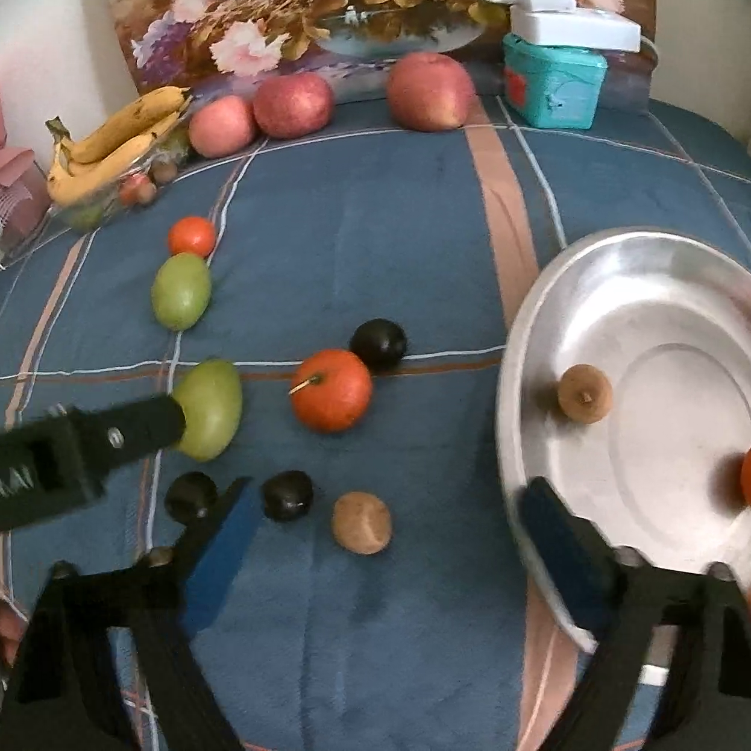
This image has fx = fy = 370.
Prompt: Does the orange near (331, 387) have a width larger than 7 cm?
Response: No

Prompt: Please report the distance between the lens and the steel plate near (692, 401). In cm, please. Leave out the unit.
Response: 15.3

